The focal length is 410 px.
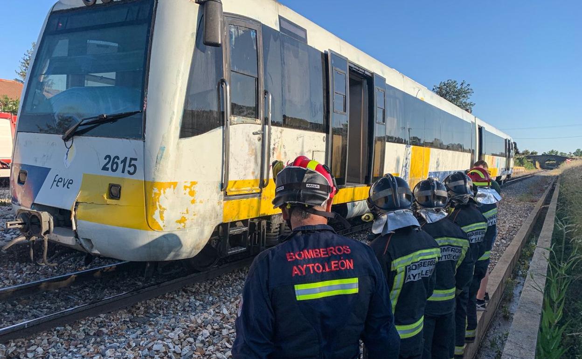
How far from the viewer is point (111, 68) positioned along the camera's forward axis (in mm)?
4453

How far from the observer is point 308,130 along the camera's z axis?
605cm

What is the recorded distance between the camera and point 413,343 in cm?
246

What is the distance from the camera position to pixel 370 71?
8.03 m

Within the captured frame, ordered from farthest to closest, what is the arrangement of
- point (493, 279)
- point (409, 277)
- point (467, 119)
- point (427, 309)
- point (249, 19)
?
point (467, 119)
point (493, 279)
point (249, 19)
point (427, 309)
point (409, 277)

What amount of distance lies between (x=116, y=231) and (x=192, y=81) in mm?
1711

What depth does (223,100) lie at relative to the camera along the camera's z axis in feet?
14.9

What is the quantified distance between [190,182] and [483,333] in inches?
150

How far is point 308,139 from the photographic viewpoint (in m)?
6.04

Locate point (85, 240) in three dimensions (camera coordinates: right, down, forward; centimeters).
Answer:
(-216, 64, 427)

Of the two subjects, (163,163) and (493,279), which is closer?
(163,163)

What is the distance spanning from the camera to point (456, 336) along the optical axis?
3.69 metres

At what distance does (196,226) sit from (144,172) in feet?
2.52

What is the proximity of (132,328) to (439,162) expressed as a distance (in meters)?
10.9

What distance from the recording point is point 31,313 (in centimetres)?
409

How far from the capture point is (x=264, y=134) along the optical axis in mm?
5109

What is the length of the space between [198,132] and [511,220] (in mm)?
11546

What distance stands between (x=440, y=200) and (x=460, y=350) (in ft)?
4.83

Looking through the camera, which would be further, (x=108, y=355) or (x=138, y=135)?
(x=138, y=135)

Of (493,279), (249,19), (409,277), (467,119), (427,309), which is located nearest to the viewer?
(409,277)

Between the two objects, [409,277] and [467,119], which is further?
[467,119]

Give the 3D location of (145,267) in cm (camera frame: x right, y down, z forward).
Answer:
(-197, 120, 553)

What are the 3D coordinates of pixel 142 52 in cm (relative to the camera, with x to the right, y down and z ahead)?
(-154, -132, 424)
